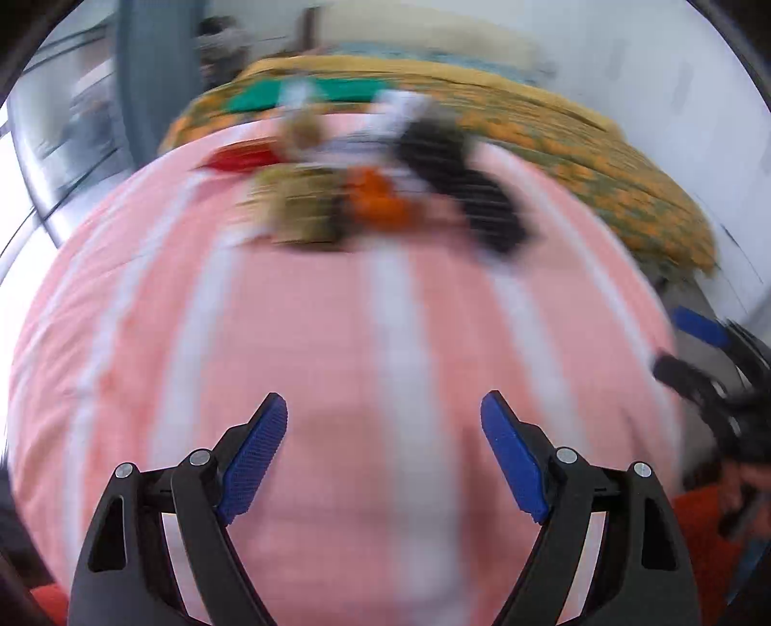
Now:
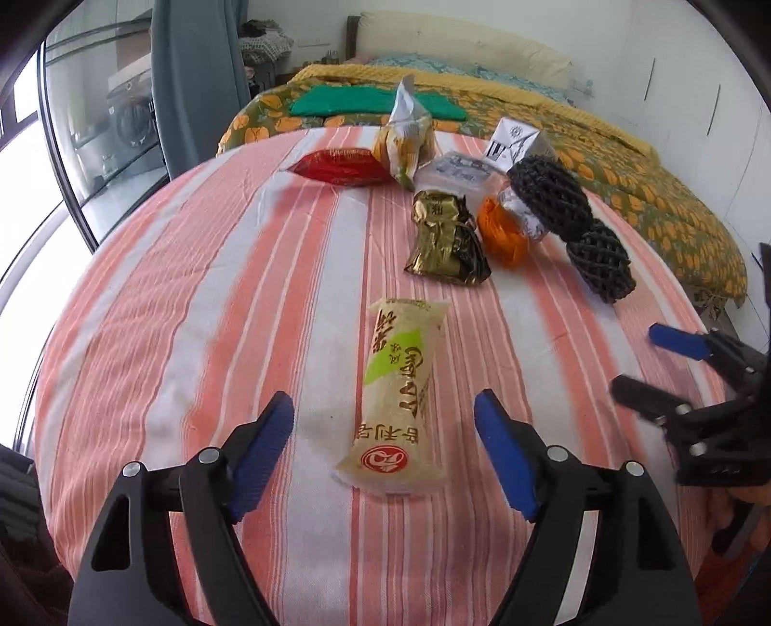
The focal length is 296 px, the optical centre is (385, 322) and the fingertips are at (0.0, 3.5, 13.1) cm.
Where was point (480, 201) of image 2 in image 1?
[362, 171]
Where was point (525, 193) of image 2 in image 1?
[402, 157]
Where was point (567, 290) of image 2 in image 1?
[459, 250]
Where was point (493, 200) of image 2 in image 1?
[370, 168]
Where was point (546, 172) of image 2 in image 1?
[412, 131]
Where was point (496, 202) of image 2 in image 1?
[373, 170]
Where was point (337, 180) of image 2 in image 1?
[242, 170]
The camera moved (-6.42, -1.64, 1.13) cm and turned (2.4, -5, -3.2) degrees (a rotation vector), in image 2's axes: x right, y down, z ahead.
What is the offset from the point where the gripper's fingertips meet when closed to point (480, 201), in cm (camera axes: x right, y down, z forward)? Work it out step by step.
Same point in image 1: (362, 171)
Lens distortion: too large to triangulate
Depth ≈ 20.4 cm
Right of the camera ≈ 7.2 cm
Down from the camera ≈ -9.2 cm
Offset = (right, down, depth) − fingertips = (7.2, -9.2, 20.4) − (0.0, 3.5, 13.1) = (7.2, -12.7, 7.3) cm
Between the fingers? no
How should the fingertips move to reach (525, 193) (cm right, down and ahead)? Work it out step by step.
Same point in image 1: (402, 157)
Lens distortion: too large to triangulate
Depth ≈ 16.6 cm
Right of the camera ≈ 9.2 cm
Down from the camera ≈ -8.5 cm
Offset = (right, down, depth) − fingertips = (9.2, -8.5, 16.6) − (0.0, 3.5, 13.1) = (9.2, -12.0, 3.5) cm
Between the fingers? no
